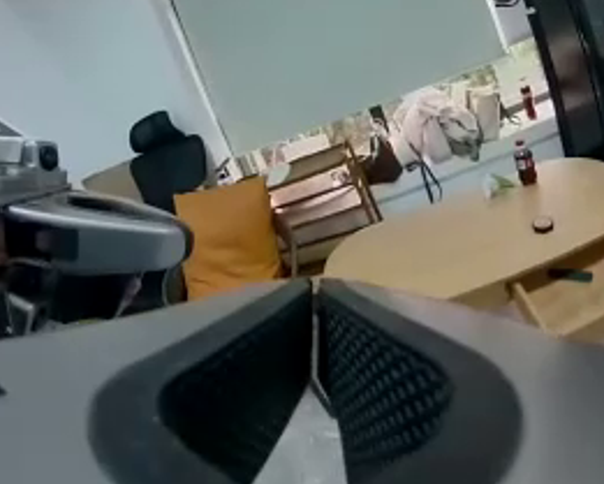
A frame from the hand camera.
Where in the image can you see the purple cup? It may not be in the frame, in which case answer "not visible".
not visible
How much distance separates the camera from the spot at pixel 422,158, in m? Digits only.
1.76
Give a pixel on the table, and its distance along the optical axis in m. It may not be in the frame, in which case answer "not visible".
470,251, 0.96 meters
